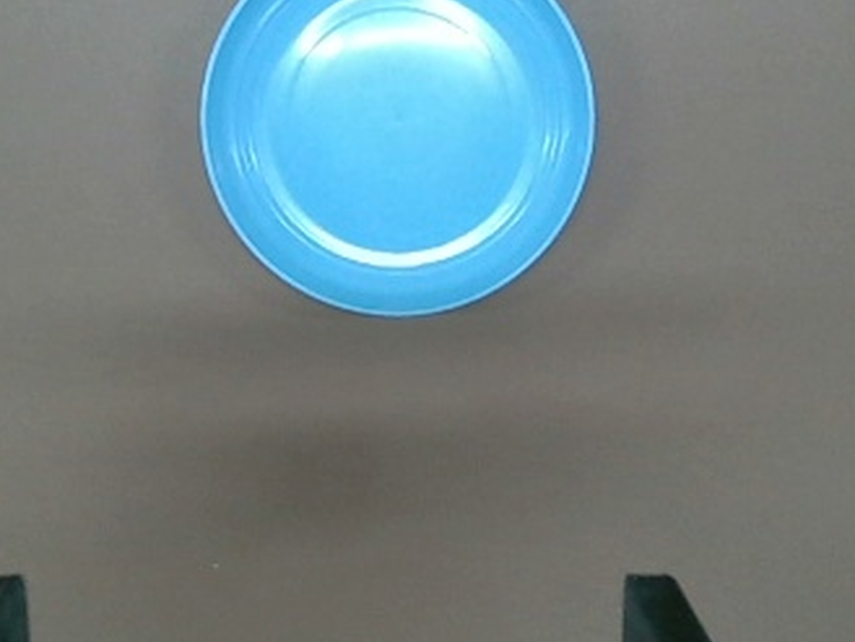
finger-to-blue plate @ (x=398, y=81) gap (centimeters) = 38
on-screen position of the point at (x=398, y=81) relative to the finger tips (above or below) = above
